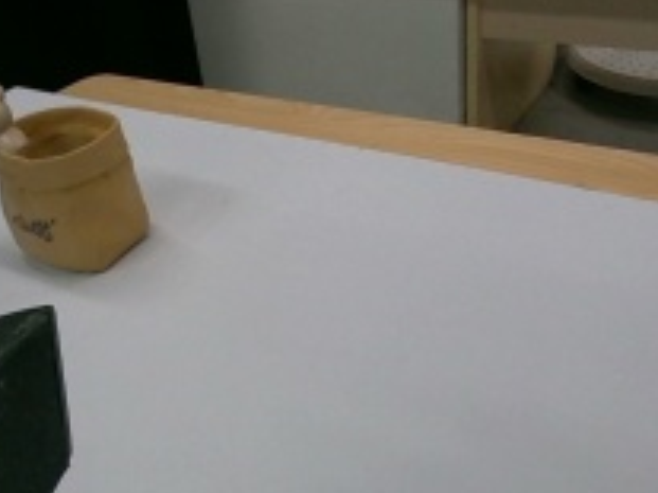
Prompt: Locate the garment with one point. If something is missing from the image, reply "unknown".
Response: unknown

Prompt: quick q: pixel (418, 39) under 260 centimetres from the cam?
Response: Yes.

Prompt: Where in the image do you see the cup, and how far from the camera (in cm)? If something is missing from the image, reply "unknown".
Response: (65, 189), 37.4 centimetres

